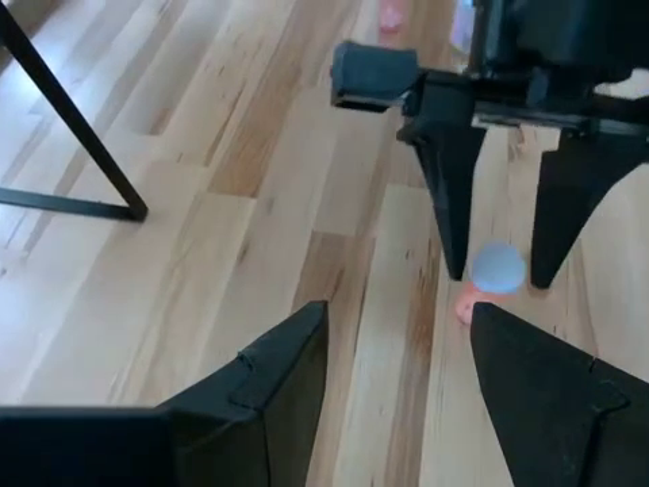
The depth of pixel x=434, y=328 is 10.2in.
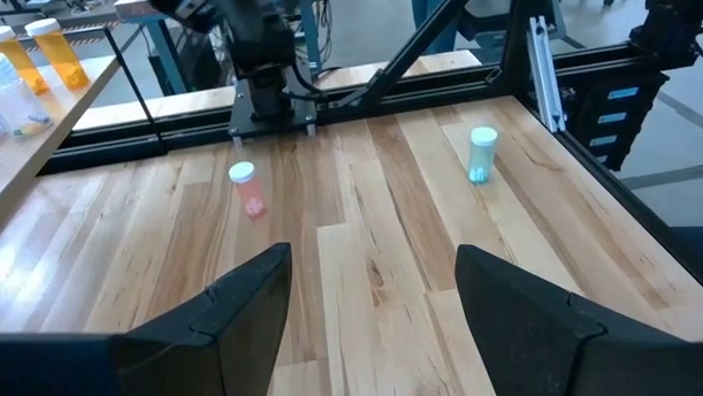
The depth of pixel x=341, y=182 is 17.7in.
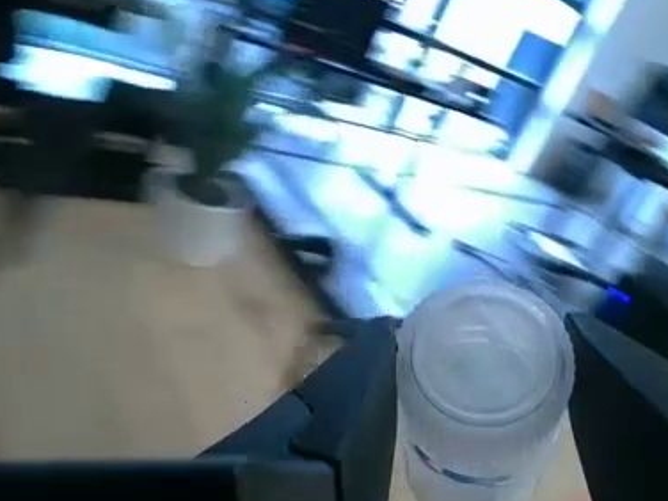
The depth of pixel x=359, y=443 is 2.8in.
